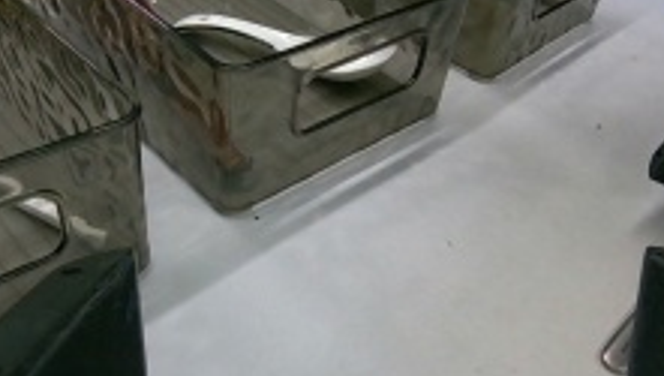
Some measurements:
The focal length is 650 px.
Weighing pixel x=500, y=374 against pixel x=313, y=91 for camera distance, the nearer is pixel x=500, y=374.
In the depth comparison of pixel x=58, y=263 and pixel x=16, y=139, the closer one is pixel x=58, y=263.
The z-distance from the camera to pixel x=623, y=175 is 0.350 m.
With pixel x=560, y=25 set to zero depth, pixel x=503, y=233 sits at -0.137 m.
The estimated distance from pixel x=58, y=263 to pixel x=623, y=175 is 0.283 m.
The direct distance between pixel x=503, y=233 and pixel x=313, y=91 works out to 0.133 m.
